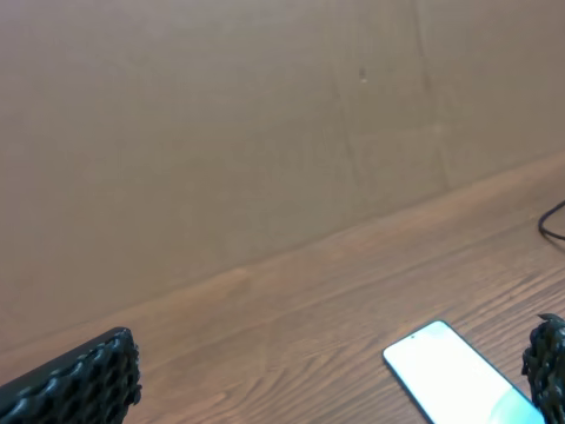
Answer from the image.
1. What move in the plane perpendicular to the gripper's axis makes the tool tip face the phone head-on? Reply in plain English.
Move the gripper 11.9cm right and 21.2cm down.
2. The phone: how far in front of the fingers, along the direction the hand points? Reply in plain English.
Close to 16.5cm.
